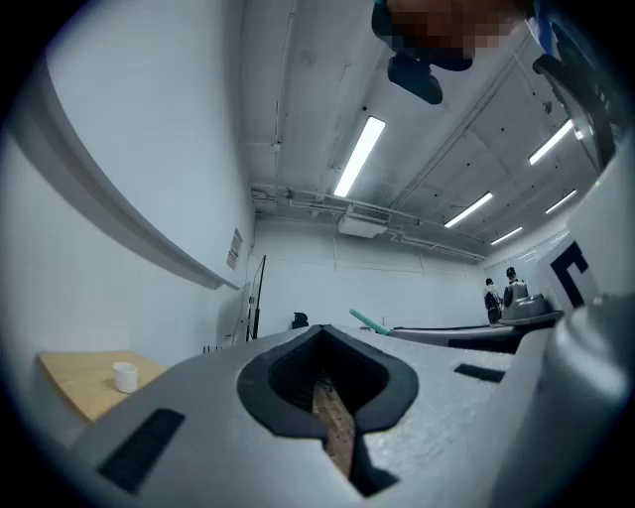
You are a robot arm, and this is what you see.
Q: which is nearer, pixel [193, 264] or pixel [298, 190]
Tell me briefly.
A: Looks like pixel [193, 264].
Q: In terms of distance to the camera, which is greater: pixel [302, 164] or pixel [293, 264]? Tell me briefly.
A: It's pixel [293, 264].
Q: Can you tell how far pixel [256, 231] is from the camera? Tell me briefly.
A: Estimated at 10.0 feet.
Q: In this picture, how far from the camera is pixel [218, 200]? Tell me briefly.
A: Around 4.6 feet.
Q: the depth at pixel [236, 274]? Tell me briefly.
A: The depth is 7.4 feet.
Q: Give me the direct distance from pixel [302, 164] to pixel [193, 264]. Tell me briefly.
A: It comes to 6.9 feet.
